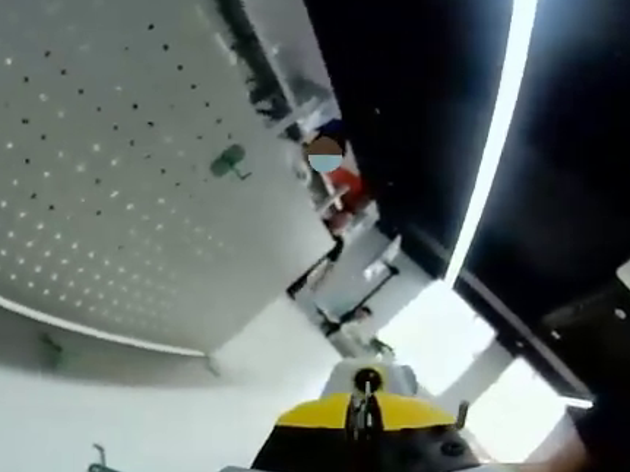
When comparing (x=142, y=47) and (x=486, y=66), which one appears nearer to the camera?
(x=142, y=47)

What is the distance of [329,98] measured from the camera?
2982 mm

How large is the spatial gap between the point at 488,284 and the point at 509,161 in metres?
2.437

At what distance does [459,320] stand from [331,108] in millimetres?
3947

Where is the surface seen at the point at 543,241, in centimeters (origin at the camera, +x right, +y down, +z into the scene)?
(227.6, 3.8, 251.8)

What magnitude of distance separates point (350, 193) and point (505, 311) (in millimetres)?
3038

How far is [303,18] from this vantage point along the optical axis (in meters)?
2.548

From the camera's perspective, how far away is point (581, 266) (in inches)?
87.06

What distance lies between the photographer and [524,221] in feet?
8.393

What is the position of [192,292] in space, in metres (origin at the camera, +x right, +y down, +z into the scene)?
(-0.192, 0.085, 0.450)

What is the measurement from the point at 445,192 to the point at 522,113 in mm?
1729

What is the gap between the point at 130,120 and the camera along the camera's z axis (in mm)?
234

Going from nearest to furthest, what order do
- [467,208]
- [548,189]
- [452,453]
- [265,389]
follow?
[452,453] < [265,389] < [548,189] < [467,208]

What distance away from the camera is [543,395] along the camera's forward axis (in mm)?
3680

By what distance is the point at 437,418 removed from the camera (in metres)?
0.073

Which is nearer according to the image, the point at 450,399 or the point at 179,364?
the point at 179,364

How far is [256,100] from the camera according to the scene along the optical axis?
304.6 centimetres

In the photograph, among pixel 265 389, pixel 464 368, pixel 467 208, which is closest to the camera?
pixel 265 389

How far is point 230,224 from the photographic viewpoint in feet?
1.352

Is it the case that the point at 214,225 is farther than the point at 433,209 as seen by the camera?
No

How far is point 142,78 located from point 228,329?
500 mm

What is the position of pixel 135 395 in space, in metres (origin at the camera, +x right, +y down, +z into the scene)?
(-0.260, 0.214, 0.340)

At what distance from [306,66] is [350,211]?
2.358m
